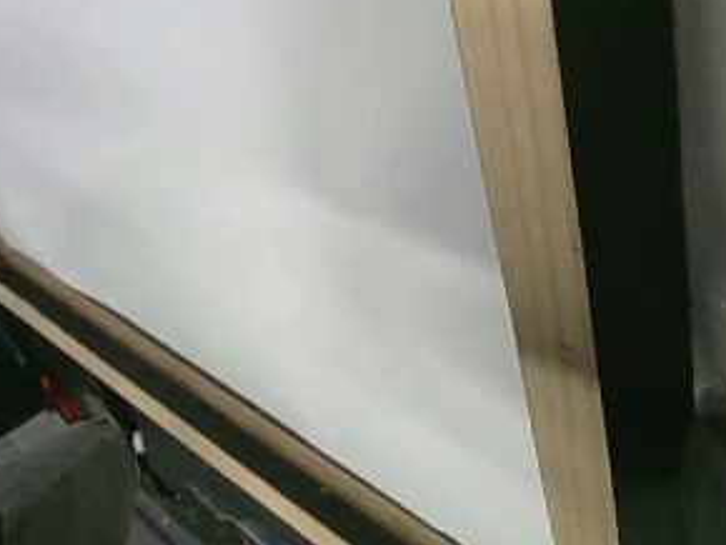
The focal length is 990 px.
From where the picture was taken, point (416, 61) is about 146 mm away.
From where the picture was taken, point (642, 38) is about 111 mm away.
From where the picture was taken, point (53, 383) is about 497 mm away.
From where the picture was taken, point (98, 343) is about 349 mm away.
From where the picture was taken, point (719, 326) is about 132 mm away.
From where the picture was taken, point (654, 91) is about 115 mm away.
